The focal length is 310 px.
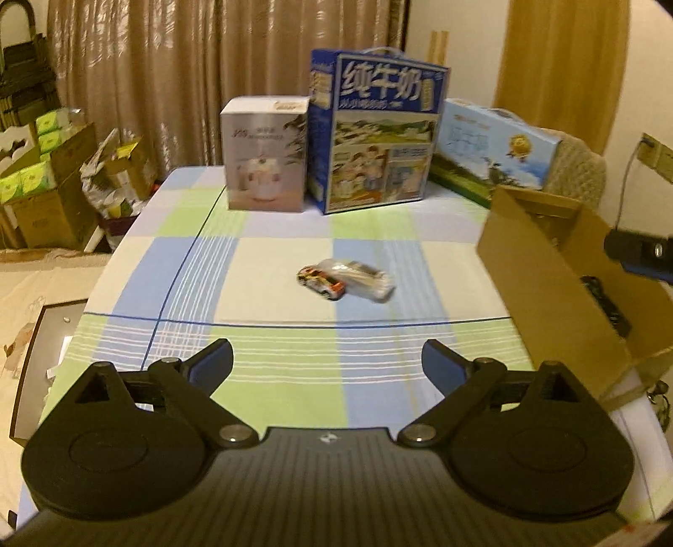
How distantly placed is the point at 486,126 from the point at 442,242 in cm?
28.2

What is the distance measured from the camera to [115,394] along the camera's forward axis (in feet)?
0.211

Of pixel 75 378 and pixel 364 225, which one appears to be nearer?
pixel 75 378

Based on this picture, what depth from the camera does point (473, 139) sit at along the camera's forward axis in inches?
22.65

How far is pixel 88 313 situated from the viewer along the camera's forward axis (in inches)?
13.04

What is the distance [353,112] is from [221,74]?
1.105m

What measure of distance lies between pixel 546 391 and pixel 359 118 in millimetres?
464

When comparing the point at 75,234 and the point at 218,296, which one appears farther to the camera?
the point at 75,234

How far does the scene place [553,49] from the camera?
1.635ft

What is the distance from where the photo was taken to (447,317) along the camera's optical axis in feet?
1.263

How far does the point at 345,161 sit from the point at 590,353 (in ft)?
1.446

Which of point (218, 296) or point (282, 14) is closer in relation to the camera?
point (218, 296)

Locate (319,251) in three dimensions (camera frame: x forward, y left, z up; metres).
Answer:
(0.470, 0.013, 0.022)

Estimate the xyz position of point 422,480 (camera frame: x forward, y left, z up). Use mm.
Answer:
(46, -17, -39)

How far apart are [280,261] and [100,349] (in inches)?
10.82

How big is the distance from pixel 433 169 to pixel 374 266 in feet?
1.217

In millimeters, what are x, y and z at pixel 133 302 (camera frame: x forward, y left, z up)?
(357, 258, -48)

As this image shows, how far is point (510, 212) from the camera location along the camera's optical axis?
38.9cm

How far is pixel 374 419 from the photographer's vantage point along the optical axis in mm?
275

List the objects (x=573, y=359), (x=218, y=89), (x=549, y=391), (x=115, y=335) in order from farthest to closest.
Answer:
(x=218, y=89) > (x=115, y=335) > (x=573, y=359) > (x=549, y=391)

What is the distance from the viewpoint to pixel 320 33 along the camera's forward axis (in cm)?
113.1

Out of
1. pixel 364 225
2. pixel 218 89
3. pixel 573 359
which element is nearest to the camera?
pixel 573 359

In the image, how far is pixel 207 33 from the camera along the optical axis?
1026 millimetres
